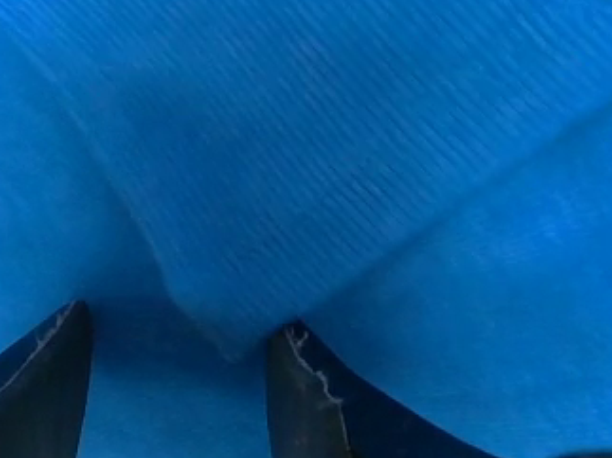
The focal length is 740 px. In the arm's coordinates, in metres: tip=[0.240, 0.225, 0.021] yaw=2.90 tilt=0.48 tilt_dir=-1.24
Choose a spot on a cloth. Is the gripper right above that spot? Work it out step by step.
Cloth: at (419, 67)
Spot straight below the gripper: (179, 320)
Offset right in the image ≈ 0.039 m
Offset up in the image ≈ 0.055 m
Image right, in the arm's axes = (cos(yaw), sin(yaw)) = (cos(2.90), sin(2.90)) = (-0.971, 0.239)
Image up, in the arm's axes = (-sin(yaw), cos(yaw)) = (-0.239, -0.971)
Move = offset right · image right + offset up · image up = 0.039 · (-0.971, 0.239) + 0.055 · (-0.239, -0.971) = (-0.051, -0.044) m
New position = tip + move = (0.240, 0.225) + (-0.051, -0.044) = (0.189, 0.181) m
Length of the move = √((-0.051)² + (-0.044)²) = 0.067 m
Lined up (within 0.02 m)? 0.067 ≥ 0.02, so no
